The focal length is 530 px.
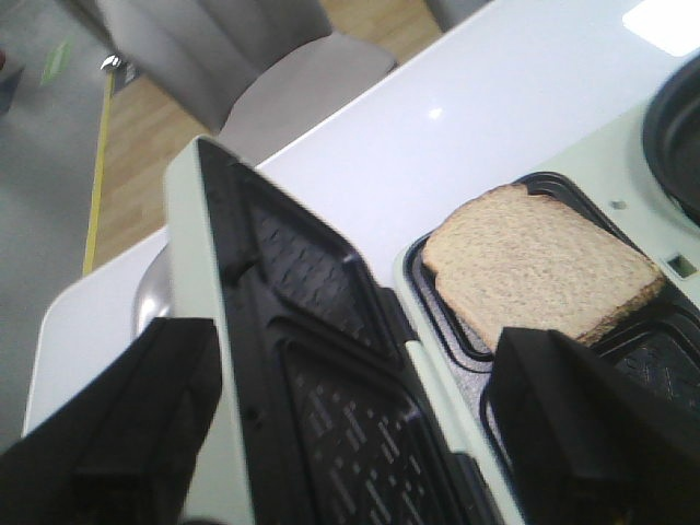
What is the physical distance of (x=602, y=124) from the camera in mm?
469

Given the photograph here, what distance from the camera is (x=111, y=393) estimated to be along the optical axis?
0.277 feet

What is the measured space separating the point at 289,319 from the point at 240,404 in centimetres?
6.8

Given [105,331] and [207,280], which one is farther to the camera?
[105,331]

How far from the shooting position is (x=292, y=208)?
0.342 m

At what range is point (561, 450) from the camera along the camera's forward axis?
0.076 m

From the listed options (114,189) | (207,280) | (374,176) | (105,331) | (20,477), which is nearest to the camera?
(20,477)

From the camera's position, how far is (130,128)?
290.8 cm

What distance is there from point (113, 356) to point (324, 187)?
0.999 ft

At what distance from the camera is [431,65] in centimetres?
63.3

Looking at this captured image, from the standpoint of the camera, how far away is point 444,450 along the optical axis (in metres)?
0.290

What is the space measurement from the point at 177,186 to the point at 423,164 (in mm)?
323

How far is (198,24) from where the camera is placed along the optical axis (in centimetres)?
135.6

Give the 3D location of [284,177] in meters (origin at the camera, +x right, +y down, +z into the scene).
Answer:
(-0.080, -0.073, 0.647)

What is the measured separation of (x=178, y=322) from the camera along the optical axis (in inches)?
4.23

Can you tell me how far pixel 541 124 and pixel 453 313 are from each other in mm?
234

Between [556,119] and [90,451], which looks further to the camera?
[556,119]

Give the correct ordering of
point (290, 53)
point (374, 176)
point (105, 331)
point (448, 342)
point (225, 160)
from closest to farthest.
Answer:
1. point (225, 160)
2. point (448, 342)
3. point (374, 176)
4. point (105, 331)
5. point (290, 53)

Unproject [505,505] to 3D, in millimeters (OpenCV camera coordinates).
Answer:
(82, 141, 286)

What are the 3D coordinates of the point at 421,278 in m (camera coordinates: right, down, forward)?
(0.052, 0.030, 0.396)

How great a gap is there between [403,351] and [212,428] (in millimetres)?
182

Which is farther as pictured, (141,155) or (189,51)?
(141,155)
